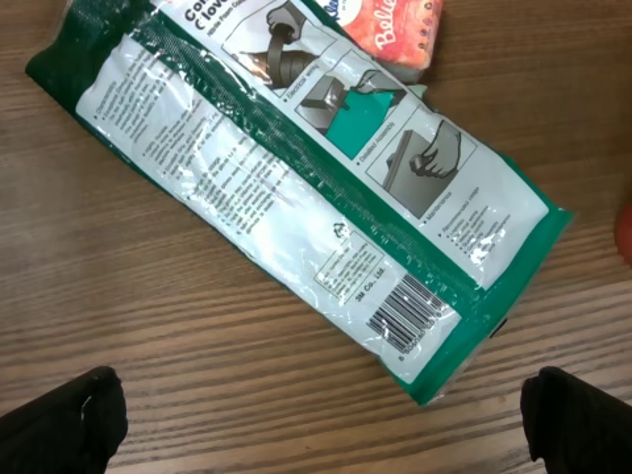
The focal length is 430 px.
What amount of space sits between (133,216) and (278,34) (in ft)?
0.42

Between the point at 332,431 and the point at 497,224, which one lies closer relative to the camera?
the point at 497,224

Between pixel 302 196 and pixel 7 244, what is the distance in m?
0.17

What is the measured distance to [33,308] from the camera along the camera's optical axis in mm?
242

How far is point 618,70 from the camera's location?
290 mm

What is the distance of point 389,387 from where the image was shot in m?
0.26

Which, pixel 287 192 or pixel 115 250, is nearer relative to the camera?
pixel 287 192

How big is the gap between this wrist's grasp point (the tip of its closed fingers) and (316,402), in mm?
172

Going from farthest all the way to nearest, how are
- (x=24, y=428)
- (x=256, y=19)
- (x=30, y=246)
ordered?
(x=30, y=246)
(x=256, y=19)
(x=24, y=428)

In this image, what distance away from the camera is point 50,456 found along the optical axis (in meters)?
0.07

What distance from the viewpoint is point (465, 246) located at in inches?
9.02

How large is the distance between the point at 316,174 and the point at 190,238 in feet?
0.29

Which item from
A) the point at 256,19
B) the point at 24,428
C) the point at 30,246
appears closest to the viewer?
the point at 24,428

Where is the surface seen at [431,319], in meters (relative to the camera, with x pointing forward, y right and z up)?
(0.232, 0.063, -0.045)

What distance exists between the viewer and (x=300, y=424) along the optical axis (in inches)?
9.97

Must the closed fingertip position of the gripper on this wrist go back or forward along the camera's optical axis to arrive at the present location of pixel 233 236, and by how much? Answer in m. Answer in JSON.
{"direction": "forward", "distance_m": 0.132}

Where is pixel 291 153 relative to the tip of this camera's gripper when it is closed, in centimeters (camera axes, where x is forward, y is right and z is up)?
(12.2, -1.5, 7.6)

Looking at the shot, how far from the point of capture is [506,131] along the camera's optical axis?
0.28 metres

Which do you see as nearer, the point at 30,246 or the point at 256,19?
the point at 256,19

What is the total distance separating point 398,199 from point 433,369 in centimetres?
9.8

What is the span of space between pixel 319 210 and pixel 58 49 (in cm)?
16.5

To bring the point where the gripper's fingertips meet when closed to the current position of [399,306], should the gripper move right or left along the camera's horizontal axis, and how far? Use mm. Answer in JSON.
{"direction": "right", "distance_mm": 43}

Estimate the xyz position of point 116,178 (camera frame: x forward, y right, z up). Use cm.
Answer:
(25.0, -11.5, 3.4)

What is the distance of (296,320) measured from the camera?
0.26 meters

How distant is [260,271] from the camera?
25.6 centimetres

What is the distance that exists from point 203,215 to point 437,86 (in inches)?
6.69

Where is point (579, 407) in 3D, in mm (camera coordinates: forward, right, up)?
(78, 50, -32)
